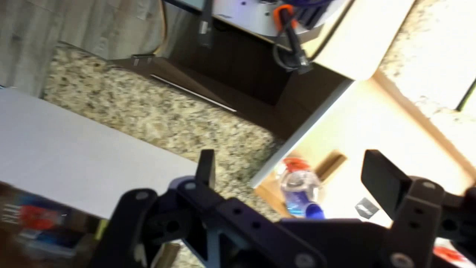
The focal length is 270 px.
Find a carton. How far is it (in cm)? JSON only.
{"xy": [331, 166], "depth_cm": 57.7}
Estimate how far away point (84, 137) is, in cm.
44.7
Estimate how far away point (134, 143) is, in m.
0.514
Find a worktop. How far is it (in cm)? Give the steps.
Position in the image: (148, 107)
Edges: (49, 68), (258, 169)
Size in pixels = sqrt((258 - 49)^2 + (169 - 68)^2) = 232 px
Real size: about 45.5 cm
Depth = focal length * real size / size in pixels = 270 * 45.5 / 232 = 53.0 cm
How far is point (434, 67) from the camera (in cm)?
53.3
